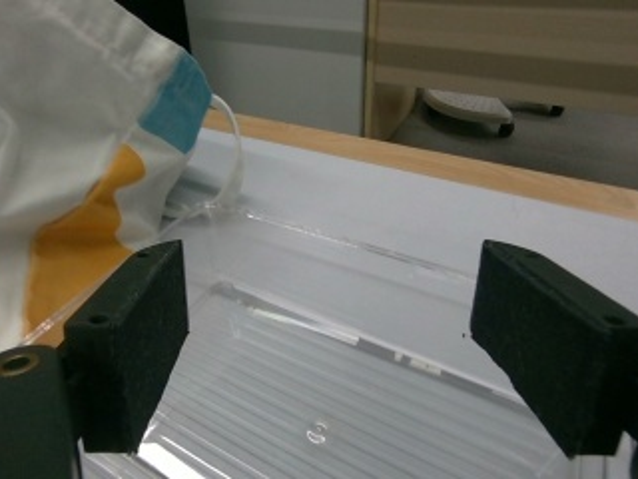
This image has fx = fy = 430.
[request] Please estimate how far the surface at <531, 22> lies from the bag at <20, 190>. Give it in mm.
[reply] About 1367 mm.
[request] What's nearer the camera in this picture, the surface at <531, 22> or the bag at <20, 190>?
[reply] The nearer one is the bag at <20, 190>.
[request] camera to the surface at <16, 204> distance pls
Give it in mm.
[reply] It's roughly 259 mm from the lens.
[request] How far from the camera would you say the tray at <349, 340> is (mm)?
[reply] Maybe 295 mm.
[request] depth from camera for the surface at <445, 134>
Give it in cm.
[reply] About 186.9 cm from the camera.
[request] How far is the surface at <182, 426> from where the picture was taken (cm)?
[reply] 24.4 cm from the camera.
